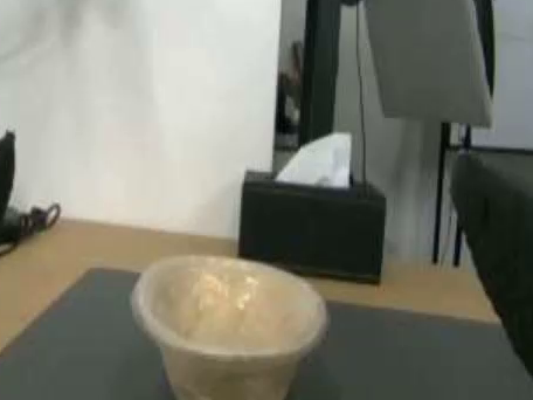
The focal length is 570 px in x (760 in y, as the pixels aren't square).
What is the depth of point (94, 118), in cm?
100.1
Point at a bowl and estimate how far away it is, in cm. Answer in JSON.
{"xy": [233, 325], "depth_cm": 51.1}
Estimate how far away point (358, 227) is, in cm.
77.5
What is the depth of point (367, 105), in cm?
313.9
